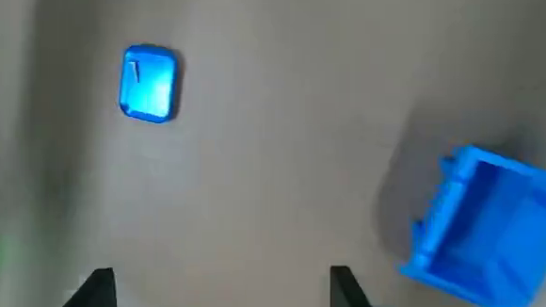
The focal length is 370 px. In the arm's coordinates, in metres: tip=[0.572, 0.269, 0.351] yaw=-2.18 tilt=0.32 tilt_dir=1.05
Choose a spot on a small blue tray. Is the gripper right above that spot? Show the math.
Small blue tray: pixel (480, 238)
Where the gripper would land: (324, 146)
Gap right in the image ≈ 0.188 m
Gap up in the image ≈ -0.104 m
Image right, in the arm's axes = (cos(yaw), sin(yaw)) = (cos(-2.18), sin(-2.18)) = (-0.572, -0.820)
Image up, in the arm's axes = (-sin(yaw), cos(yaw)) = (0.820, -0.572)
Move = gap right · image right + gap up · image up = 0.188 · (-0.572, -0.820) + (-0.104) · (0.820, -0.572) = (-0.193, -0.095) m
Target = tip + move = (0.572, 0.269) + (-0.193, -0.095) = (0.379, 0.174) m
Length of the move = √((-0.193)² + (-0.095)²) = 0.215 m
Lined up (within 0.02 m)? 0.215 ≥ 0.02, so no
